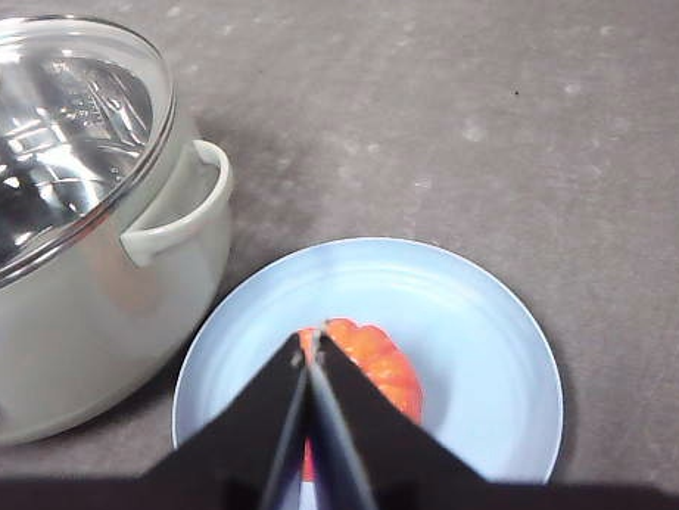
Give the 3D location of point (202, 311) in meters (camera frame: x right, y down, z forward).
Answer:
(-0.080, 0.033, 0.386)

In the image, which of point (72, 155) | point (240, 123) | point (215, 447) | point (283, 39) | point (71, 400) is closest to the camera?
point (215, 447)

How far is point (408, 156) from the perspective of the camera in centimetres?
49.2

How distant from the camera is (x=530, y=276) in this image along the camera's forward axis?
41.1 cm

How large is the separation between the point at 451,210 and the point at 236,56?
0.919 feet

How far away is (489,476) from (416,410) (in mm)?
52

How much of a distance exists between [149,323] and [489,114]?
305mm

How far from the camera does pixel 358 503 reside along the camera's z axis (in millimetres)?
82

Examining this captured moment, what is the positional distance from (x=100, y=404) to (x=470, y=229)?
0.819 ft

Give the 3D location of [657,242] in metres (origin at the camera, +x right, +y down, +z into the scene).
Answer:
(0.192, -0.008, 0.413)

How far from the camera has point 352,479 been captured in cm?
8.4

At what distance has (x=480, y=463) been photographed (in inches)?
13.39

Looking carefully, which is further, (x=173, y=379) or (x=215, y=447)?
(x=173, y=379)

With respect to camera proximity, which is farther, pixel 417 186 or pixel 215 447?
pixel 417 186

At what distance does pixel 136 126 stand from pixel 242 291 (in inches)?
4.99

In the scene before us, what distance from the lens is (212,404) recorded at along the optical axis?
37.3 cm

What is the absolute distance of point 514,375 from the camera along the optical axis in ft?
1.19

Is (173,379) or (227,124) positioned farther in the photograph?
(227,124)

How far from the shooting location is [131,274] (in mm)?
321

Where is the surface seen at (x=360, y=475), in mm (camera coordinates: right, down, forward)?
(2, 26, 81)

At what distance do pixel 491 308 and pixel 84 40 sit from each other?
0.975 feet

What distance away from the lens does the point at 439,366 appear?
377 mm

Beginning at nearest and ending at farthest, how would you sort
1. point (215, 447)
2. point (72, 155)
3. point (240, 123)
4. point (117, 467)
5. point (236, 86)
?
point (215, 447)
point (117, 467)
point (72, 155)
point (240, 123)
point (236, 86)
